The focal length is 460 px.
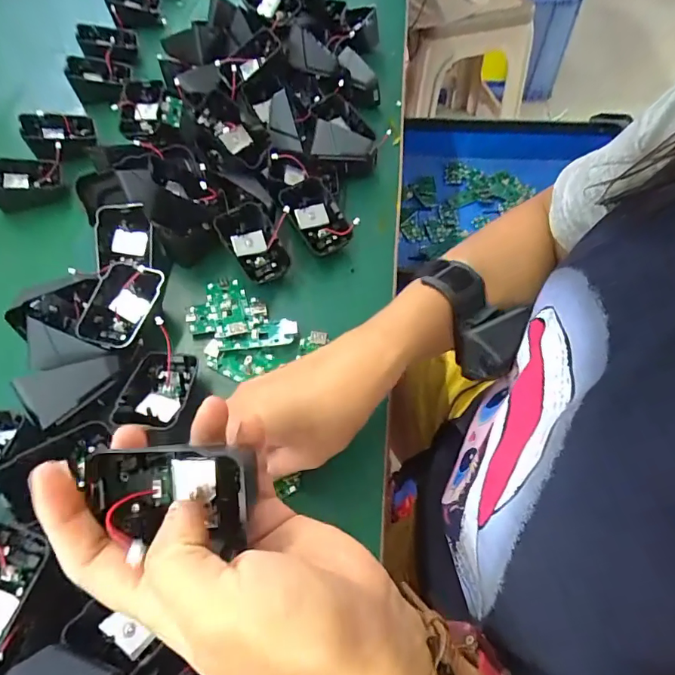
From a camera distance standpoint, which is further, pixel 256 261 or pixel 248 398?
pixel 256 261

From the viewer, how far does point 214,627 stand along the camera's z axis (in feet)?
0.474

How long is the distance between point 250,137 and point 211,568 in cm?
39.0

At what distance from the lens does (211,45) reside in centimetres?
53.3

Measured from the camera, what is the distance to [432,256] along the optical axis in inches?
29.56

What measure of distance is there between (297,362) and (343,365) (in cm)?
3.1

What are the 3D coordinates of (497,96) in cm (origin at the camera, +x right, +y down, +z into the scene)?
(59.0, -88.7, 170.2)

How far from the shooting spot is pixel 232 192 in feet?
1.414

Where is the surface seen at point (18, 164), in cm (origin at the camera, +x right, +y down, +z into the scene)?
(-31.8, -17.2, 46.1)

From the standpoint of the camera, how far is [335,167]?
0.460 metres

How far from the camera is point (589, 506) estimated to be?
0.567 feet

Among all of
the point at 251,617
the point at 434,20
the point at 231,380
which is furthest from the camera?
the point at 434,20

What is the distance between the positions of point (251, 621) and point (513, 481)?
0.125 m

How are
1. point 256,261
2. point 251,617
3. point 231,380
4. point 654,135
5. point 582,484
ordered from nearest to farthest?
point 251,617, point 582,484, point 654,135, point 231,380, point 256,261

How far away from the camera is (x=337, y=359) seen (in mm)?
277

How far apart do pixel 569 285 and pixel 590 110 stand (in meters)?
2.449

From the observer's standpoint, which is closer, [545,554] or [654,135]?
[545,554]

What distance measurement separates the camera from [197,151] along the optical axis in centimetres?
43.7

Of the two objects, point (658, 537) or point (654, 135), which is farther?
point (654, 135)

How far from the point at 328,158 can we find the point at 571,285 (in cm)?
29.3

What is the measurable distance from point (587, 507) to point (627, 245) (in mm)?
116

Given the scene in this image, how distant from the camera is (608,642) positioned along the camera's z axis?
0.498ft

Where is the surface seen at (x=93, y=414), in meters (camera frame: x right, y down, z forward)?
(-0.172, 0.055, 0.327)
